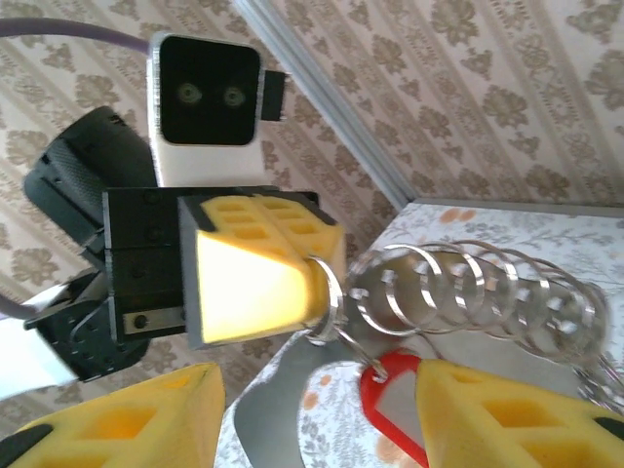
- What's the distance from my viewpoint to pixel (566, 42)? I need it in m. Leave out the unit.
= 0.386
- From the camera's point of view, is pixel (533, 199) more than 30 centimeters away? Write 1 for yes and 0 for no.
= 1
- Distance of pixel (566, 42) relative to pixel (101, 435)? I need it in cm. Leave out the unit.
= 49.3
